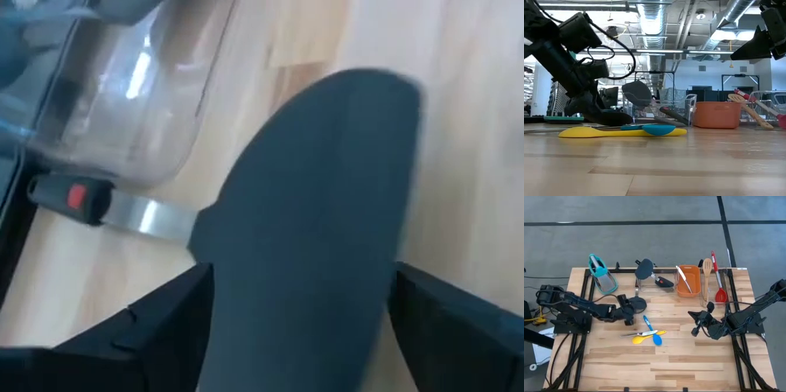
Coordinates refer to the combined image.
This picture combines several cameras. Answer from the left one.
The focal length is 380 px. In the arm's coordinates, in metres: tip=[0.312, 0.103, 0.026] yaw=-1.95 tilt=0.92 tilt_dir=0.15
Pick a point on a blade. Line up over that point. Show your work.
Blade: at (325, 175)
Going straight down, the gripper lands at: (312, 282)
Offset right in the image ≈ 0.007 m
Offset up in the image ≈ 0.034 m
Image right, in the arm's axes = (cos(yaw), sin(yaw)) = (cos(-1.95), sin(-1.95)) = (-0.370, -0.929)
Image up, in the arm's axes = (-sin(yaw), cos(yaw)) = (0.929, -0.370)
Move = offset right × image right + offset up × image up = 0.007 × (-0.370, -0.929) + 0.034 × (0.929, -0.370) = (0.029, -0.019) m
Goal = tip + move = (0.312, 0.103) + (0.029, -0.019) = (0.341, 0.084) m
Distance to move = √(0.029² + (-0.019)²) = 0.035 m
Lined up already (within 0.02 m)? 0.035 ≥ 0.02, so no
